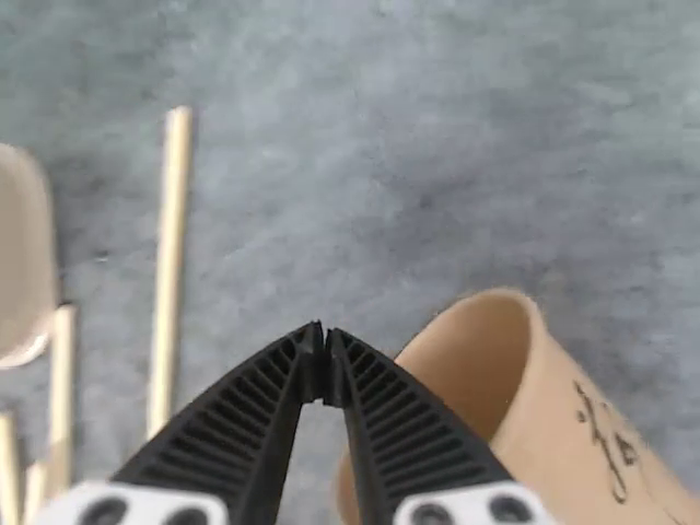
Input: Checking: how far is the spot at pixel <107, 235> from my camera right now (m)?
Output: It's about 0.167 metres away.
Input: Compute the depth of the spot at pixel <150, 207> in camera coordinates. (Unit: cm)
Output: It's 16.6 centimetres away.
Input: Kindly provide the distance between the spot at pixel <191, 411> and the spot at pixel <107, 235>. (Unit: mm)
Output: Looks like 97 millimetres.
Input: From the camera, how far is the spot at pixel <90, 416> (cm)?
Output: Depth: 17.0 centimetres.
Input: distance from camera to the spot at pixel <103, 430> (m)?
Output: Its depth is about 0.170 metres.
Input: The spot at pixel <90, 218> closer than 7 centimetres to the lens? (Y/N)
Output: N
